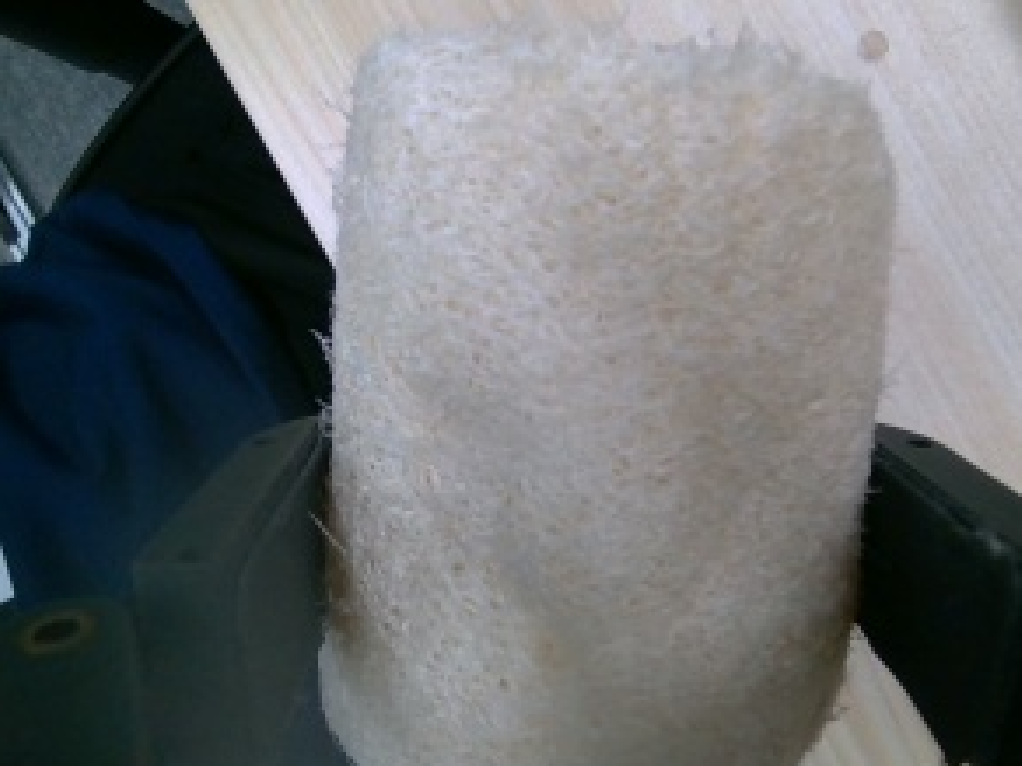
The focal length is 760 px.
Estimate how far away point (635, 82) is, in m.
0.063
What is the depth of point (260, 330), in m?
0.313
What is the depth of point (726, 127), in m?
0.064
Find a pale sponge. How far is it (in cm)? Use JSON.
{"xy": [614, 197], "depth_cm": 6.4}
